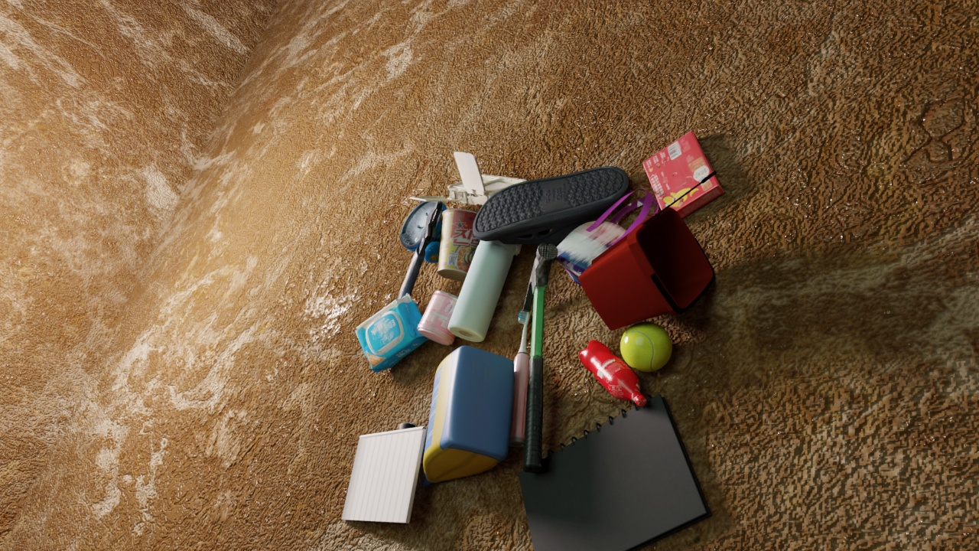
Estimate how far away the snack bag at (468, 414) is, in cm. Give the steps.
Opposite edges: (472, 346), (454, 479)
True size parallel to the image plane ~ 20.2 cm
Size in the image = sqrt((472 - 454)**2 + (479 - 346)**2) = 134 px
Focal length ~ 700 px
Depth = focal length * true size / size in the image = 700 * 20.2 / 134 = 105.5 cm
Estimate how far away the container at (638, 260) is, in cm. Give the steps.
Opposite edges: (597, 313), (698, 241)
True size parallel to the image plane ~ 15.6 cm
Size in the image = sqrt((698 - 597)**2 + (313 - 241)**2) = 124 px
Depth = focal length * true size / size in the image = 700 * 15.6 / 124 = 88.1 cm
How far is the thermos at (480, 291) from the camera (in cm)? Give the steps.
Opposite edges: (500, 242), (462, 339)
True size parallel to the image plane ~ 17.7 cm
Size in the image = sqrt((500 - 462)**2 + (339 - 242)**2) = 104 px
Depth = focal length * true size / size in the image = 700 * 17.7 / 104 = 119.1 cm
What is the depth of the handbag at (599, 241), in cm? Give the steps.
Opposite edges: (566, 272), (650, 192)
True size parallel to the image plane ~ 17.5 cm
Size in the image = sqrt((650 - 566)**2 + (272 - 192)**2) = 116 px
Depth = focal length * true size / size in the image = 700 * 17.5 / 116 = 105.6 cm
